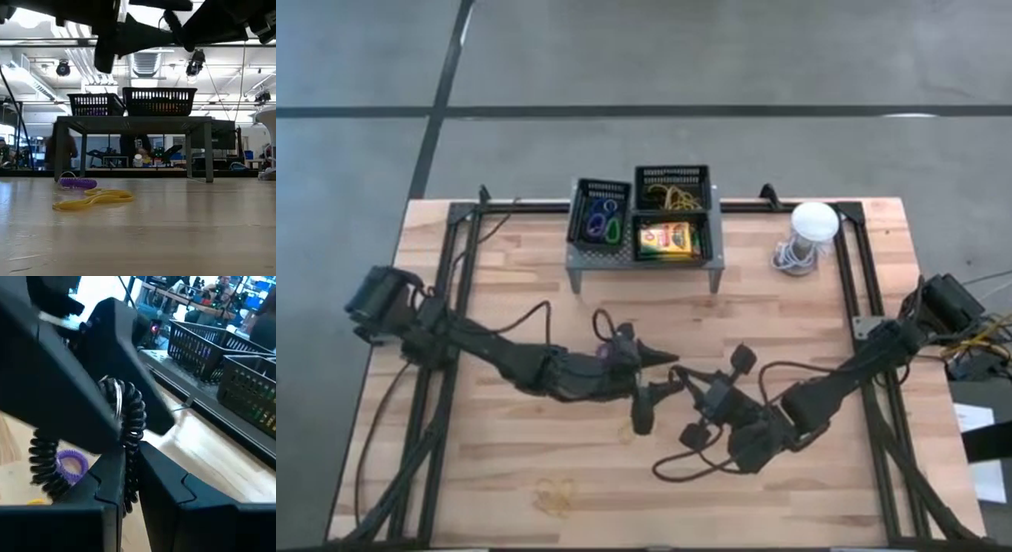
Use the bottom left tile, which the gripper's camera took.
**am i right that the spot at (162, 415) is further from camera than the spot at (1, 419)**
no

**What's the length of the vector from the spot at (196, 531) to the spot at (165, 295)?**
375.3 centimetres

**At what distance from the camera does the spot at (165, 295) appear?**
341.7 centimetres

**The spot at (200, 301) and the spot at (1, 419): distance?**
346.3 centimetres

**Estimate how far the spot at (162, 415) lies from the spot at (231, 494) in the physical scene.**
33.2 centimetres

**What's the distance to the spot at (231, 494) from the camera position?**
39.8 centimetres

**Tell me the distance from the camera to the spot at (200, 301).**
332.9 centimetres

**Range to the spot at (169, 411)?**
11.9 centimetres

